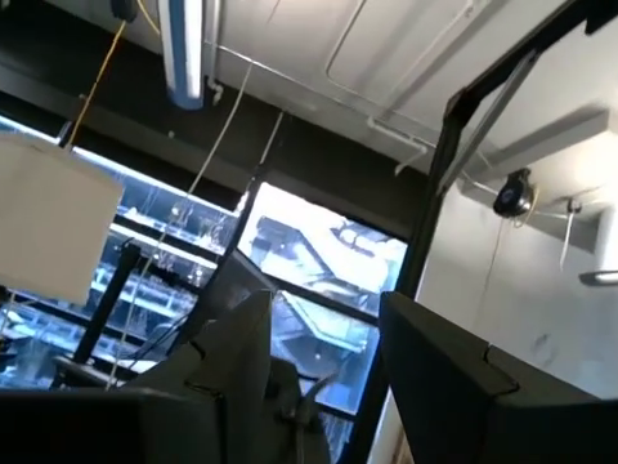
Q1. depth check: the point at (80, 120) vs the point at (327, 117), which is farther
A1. Comparing how far the point at (80, 120) and the point at (327, 117) are from the camera, the farther is the point at (327, 117).

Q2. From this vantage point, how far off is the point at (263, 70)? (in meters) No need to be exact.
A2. In this image, the depth of the point at (263, 70) is roughly 3.5 m.

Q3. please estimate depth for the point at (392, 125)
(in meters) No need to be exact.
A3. From where the picture was taken, the point at (392, 125) is about 3.6 m away.

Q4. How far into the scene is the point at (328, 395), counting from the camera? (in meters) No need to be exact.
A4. The image puts the point at (328, 395) at a depth of 3.6 m.

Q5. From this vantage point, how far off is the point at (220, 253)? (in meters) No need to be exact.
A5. Along the camera's viewing axis, the point at (220, 253) is 3.6 m out.

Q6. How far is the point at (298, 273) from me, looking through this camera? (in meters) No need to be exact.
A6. The distance from the camera to the point at (298, 273) is 3.7 m.

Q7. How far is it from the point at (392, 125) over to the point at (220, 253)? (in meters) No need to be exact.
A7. Measured in 3D, the distance from the point at (392, 125) to the point at (220, 253) is 1.8 m.

